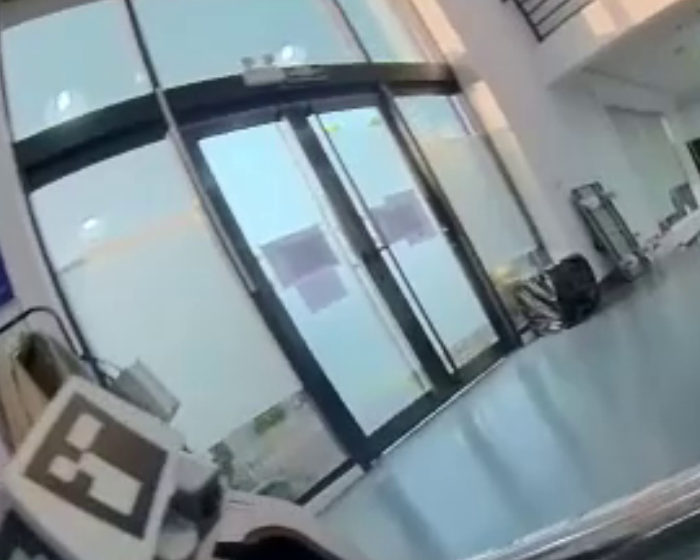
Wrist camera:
Judging from the image, how far is pixel (348, 366) from pixel (452, 491)?
[A] 132cm
[B] 352cm
[C] 216cm
Answer:
[A]
Give me the depth of pixel (348, 366).
[A] 258cm
[B] 120cm
Answer:
[A]
Does pixel (610, 304) appear closer to the camera than pixel (452, 491) in this picture?
[A] No
[B] Yes
Answer:
[A]
Is pixel (397, 447) in front of pixel (312, 177), as seen from the camera?
[A] Yes
[B] No
Answer:
[A]
